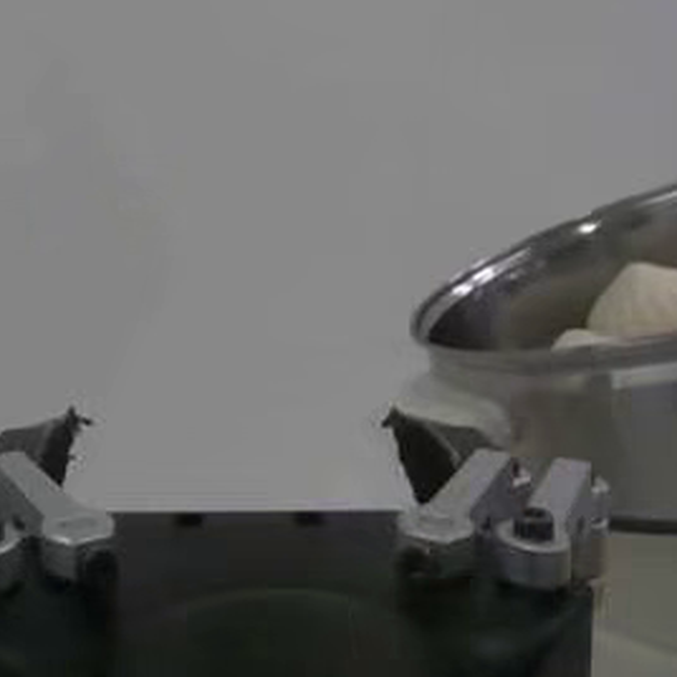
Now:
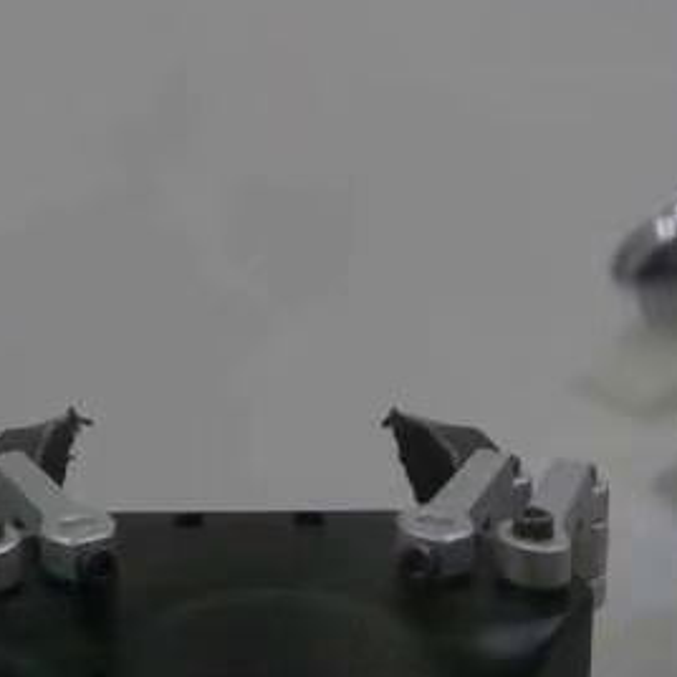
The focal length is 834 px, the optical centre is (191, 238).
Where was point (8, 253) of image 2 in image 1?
out of view
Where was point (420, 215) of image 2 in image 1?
[267, 242]
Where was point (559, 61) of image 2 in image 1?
[408, 115]
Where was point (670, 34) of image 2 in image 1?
[506, 104]
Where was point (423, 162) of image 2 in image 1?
[275, 193]
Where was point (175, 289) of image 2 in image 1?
[26, 286]
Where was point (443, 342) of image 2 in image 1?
[273, 362]
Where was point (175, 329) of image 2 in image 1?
[21, 325]
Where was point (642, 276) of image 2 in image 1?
[440, 333]
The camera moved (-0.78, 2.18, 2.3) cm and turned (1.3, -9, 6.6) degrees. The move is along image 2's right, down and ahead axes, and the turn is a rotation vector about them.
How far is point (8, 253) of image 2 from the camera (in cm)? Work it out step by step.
Same point in image 1: out of view, so can't triangulate
Depth ≈ 61.9 cm
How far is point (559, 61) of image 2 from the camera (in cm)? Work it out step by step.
Same point in image 1: (408, 115)
Lens distortion: small
With the camera's turn undone = (408, 115) rotated by (-1.3, 9, -6.6) degrees = (538, 95)
Disparity in y = 95 - 61 = 34 px
Pixels from centre = 95 - 238 = -143 px
Depth = (focal length · move down - pixels from centre · move ahead) / disparity = (834 · 2.18 - (-143) · 2.3) / 34 = (1818.12 - (-328.9)) / 34 = 2147.02 / 34 = 63.1 cm
